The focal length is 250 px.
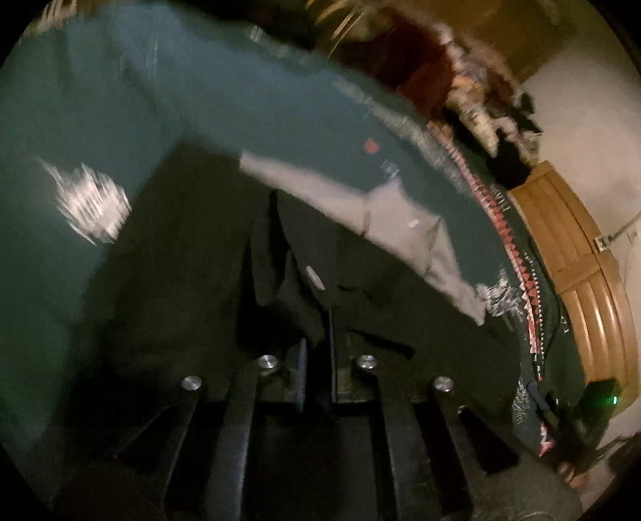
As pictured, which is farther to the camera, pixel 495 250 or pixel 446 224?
pixel 495 250

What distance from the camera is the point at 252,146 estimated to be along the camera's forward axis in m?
0.20

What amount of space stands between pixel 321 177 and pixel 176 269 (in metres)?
0.17

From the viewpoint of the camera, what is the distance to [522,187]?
1.05m

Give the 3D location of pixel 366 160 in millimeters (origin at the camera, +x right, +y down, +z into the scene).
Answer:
(70, -137, 327)

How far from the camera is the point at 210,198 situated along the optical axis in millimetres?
150

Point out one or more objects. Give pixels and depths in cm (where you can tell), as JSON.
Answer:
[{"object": "silver button", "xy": [314, 276]}, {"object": "large black garment", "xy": [192, 257], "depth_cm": 12.7}, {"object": "teal bedspread", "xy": [120, 99]}]

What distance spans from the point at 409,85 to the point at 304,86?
39.16 inches

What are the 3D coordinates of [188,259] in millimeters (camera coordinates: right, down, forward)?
(-72, 2, 125)

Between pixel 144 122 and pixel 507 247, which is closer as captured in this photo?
pixel 144 122

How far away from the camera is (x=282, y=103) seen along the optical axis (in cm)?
27.4

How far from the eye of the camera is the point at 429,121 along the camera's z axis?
3.423 feet

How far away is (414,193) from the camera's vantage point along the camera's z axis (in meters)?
0.37

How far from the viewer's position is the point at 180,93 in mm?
175

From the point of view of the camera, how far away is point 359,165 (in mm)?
303

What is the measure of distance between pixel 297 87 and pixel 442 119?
1.28 meters

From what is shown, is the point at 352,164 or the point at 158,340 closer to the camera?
the point at 158,340

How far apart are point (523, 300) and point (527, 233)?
0.46 meters
